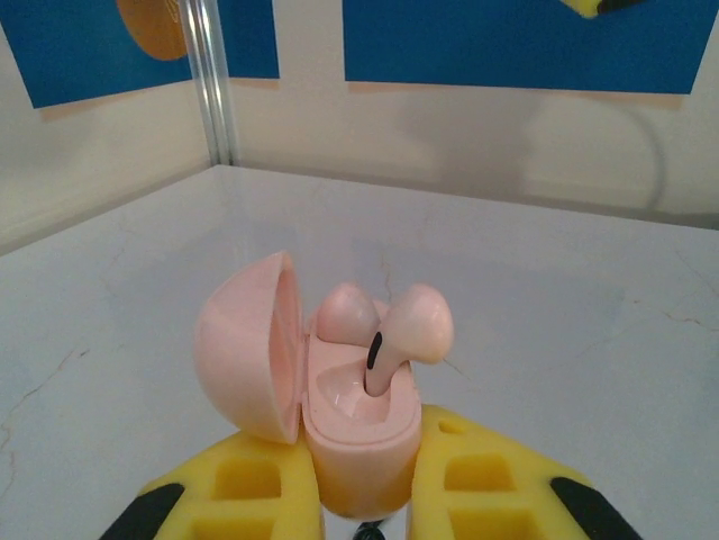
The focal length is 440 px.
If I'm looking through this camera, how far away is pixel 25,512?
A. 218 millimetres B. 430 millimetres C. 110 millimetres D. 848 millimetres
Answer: A
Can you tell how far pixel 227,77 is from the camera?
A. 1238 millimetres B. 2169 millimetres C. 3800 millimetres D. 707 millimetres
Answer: D
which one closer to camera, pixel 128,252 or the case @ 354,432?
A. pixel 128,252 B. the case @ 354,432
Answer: B
